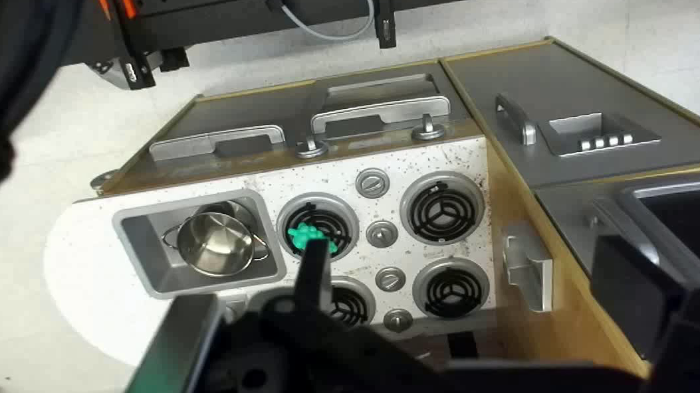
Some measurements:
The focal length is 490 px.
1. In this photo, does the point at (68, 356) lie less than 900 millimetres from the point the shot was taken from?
nope
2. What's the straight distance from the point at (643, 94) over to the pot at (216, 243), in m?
approx 0.749 metres
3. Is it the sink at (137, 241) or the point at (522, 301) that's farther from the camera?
The farther one is the sink at (137, 241).
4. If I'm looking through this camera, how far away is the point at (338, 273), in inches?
The point at (338, 273) sits about 33.0 inches away.
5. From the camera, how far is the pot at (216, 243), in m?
0.846 metres or so.
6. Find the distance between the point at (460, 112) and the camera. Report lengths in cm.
Depth: 82.6 centimetres.
